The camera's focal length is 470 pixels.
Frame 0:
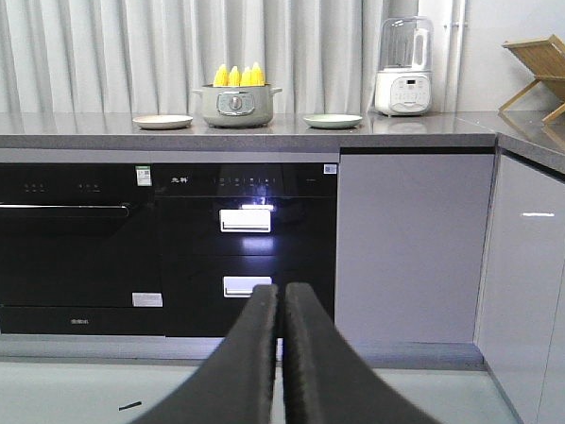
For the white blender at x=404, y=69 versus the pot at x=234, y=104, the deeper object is the white blender.
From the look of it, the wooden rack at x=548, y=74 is six feet from the camera.
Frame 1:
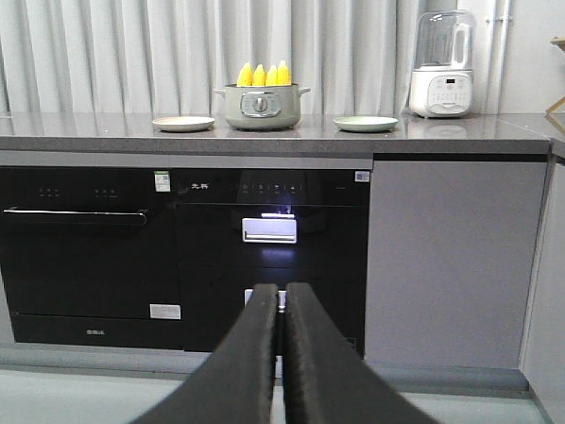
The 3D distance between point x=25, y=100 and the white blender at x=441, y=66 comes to six feet.
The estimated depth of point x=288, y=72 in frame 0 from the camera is six feet.
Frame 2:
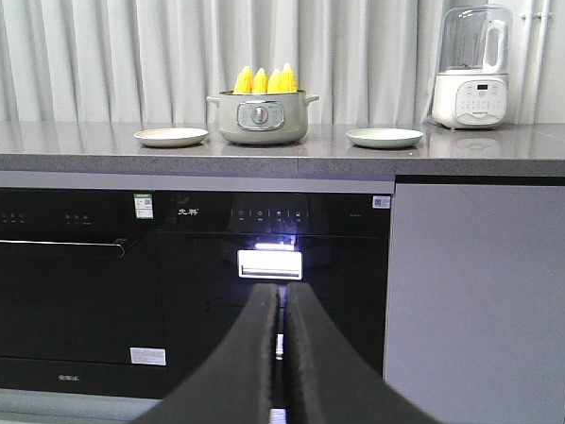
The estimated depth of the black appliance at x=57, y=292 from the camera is four feet.
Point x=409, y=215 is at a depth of four feet.
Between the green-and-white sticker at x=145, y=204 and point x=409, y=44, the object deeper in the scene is point x=409, y=44.
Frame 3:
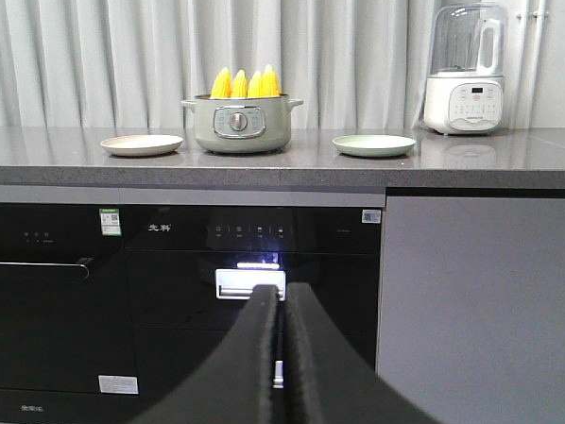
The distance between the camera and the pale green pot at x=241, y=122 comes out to four feet.
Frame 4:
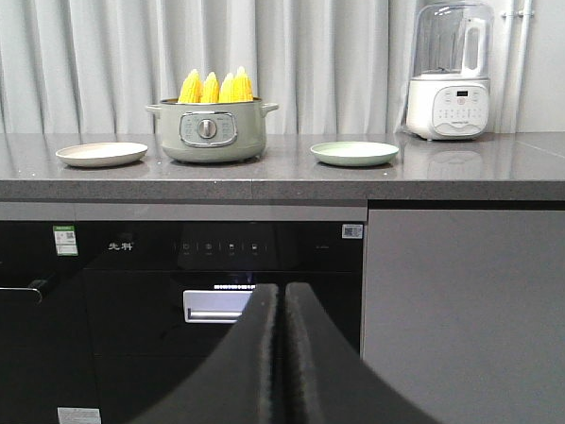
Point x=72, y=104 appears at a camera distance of five feet.
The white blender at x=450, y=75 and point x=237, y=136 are two feet apart.
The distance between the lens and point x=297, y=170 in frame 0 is five feet.
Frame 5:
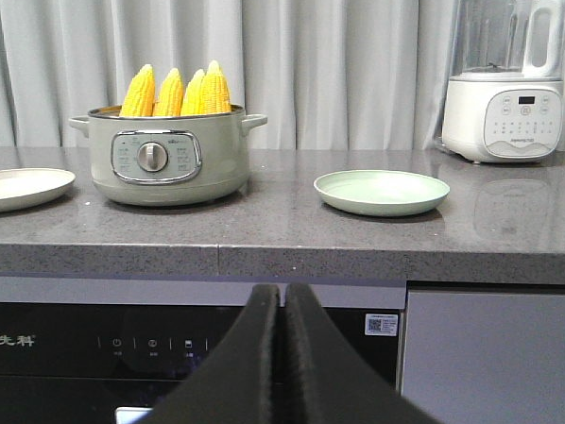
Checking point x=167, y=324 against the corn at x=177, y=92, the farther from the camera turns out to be the corn at x=177, y=92.
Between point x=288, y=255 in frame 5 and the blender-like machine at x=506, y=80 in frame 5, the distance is two feet.
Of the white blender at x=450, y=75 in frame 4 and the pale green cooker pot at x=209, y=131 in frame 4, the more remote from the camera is the white blender.
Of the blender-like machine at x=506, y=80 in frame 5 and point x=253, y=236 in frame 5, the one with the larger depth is the blender-like machine at x=506, y=80 in frame 5.
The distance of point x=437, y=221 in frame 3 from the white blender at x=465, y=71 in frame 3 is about two feet.
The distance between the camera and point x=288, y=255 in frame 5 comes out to two feet.
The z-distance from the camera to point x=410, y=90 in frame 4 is five feet.
